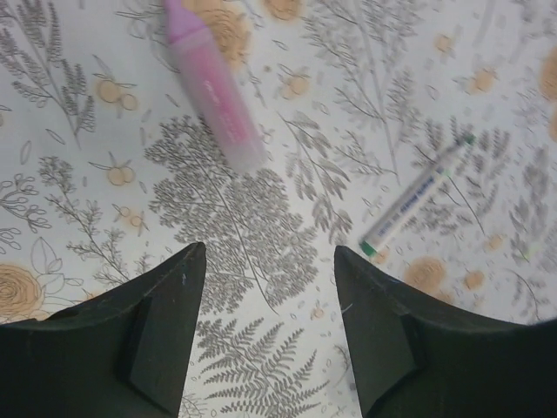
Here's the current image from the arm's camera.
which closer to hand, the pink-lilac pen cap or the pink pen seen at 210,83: the pink pen
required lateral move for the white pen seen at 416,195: right
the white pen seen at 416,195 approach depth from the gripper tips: 8 centimeters
